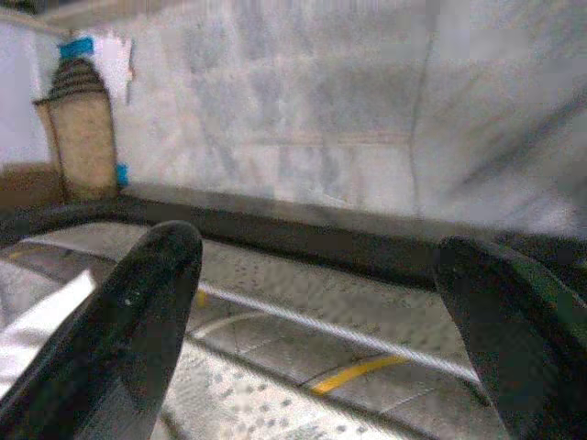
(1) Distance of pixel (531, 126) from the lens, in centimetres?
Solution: 53.8 centimetres
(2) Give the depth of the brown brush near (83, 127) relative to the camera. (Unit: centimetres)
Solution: 93.4 centimetres
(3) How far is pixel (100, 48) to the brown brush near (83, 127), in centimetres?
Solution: 20.4 centimetres
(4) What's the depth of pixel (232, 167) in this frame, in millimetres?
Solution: 812 millimetres
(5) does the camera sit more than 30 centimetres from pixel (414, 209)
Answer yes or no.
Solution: yes
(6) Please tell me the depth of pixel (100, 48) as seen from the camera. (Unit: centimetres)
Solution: 92.0 centimetres
